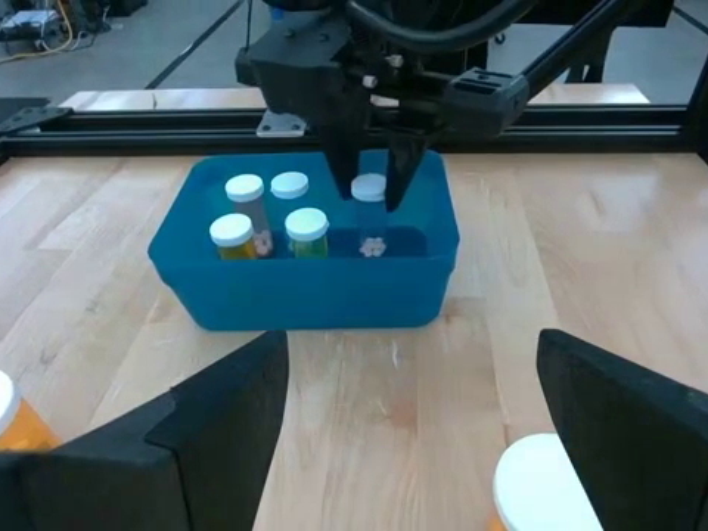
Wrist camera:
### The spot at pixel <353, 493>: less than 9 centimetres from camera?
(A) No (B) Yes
A

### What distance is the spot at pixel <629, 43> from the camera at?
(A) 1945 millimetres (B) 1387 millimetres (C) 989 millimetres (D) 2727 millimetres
D

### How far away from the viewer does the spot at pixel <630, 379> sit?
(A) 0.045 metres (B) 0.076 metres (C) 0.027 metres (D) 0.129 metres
B

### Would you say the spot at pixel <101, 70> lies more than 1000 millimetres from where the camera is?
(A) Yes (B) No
A

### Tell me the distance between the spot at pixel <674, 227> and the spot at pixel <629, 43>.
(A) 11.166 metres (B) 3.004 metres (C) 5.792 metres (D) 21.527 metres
B

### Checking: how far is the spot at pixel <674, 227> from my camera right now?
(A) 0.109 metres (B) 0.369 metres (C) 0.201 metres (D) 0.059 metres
B

